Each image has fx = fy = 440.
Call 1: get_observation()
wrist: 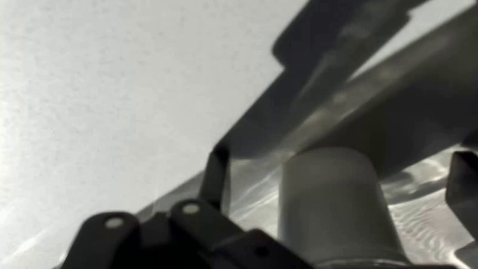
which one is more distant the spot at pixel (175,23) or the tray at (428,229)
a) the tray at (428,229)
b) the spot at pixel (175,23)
a
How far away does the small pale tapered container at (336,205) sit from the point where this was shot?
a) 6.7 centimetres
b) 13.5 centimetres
b
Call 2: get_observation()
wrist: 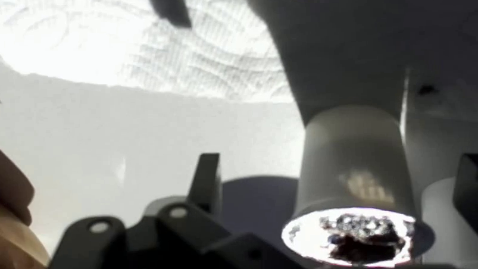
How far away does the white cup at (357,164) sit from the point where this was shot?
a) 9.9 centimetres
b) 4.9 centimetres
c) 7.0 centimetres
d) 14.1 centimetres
d
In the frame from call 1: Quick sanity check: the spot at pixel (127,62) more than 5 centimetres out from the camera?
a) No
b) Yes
b
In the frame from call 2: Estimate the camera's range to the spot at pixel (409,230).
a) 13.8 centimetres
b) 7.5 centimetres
a
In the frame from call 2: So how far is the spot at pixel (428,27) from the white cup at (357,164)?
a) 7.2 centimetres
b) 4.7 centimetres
b
